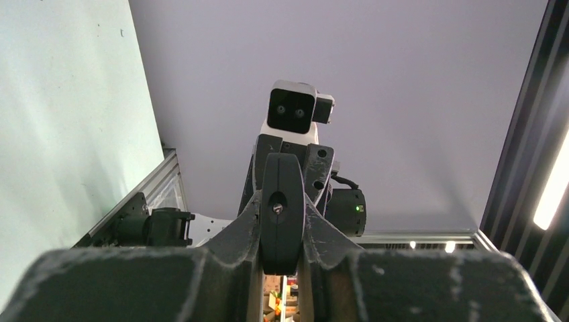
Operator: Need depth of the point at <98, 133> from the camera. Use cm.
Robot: 52.6 cm or so.
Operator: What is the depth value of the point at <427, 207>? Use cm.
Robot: It's roughly 88.5 cm from the lens.
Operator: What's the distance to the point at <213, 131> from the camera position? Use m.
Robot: 0.805 m or so.
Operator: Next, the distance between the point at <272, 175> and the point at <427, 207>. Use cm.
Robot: The distance is about 91.8 cm.
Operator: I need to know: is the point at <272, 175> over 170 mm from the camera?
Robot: no
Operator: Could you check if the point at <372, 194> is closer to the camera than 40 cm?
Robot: no
